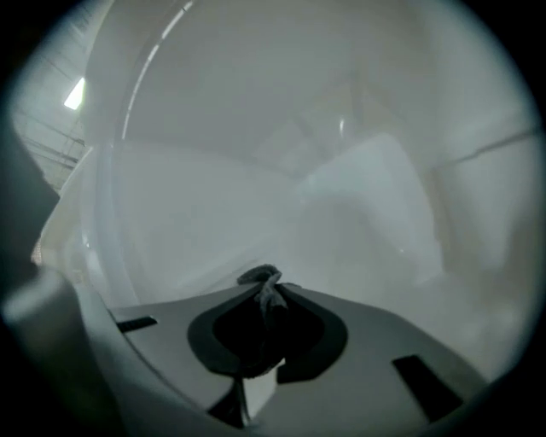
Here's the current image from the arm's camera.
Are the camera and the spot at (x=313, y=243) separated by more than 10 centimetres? Yep
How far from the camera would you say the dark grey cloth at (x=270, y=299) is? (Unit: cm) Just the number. 9
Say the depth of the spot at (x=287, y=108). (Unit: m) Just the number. 0.13
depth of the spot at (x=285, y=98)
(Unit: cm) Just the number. 13
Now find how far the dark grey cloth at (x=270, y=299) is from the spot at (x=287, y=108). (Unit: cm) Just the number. 20
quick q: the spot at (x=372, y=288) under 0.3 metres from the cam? Yep
